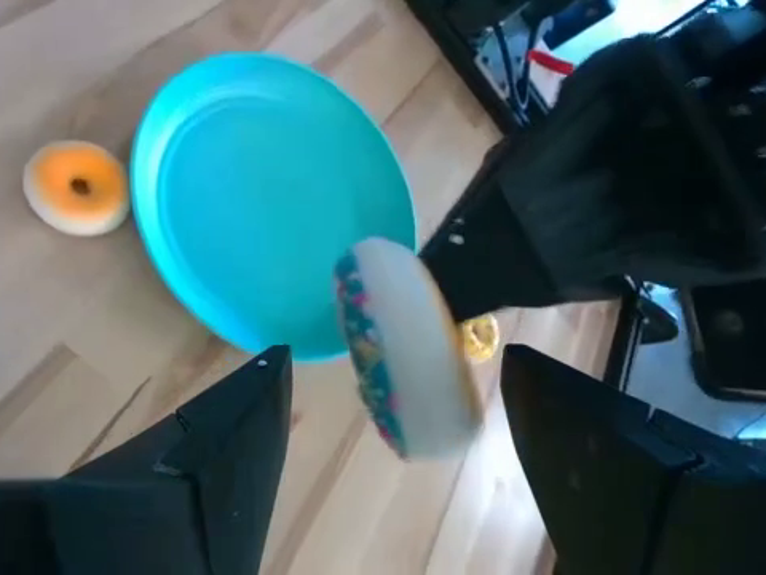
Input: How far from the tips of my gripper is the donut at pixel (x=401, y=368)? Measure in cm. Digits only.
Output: 1.7
